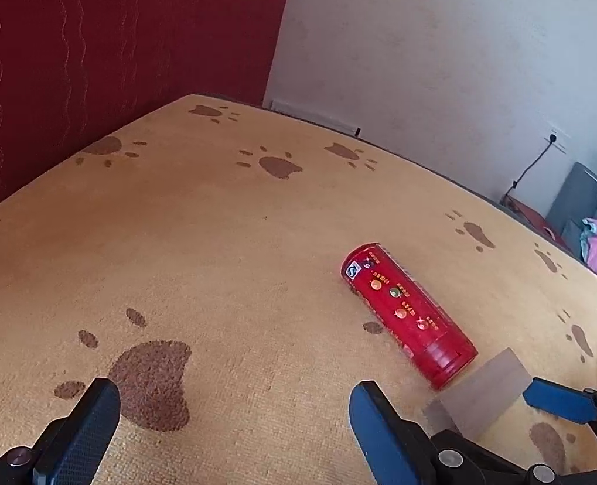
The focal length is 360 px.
Q: What is the true 3D distance from the spot at (392, 336) to the spot at (237, 436)? (Unit: centimeters)
A: ~10.7 cm
Q: What is the true 3D distance from the spot at (501, 295) to the spot at (242, 31)? (Unit: centimeters)
A: ~79.7 cm
Q: What is the true 3D distance from the spot at (170, 407) to the spot at (294, 155)? (Unit: centimeters)
A: ~28.0 cm
Q: What distance is the spot at (170, 407) from the camera at? (Unit: centimeters)
A: ~12.4 cm
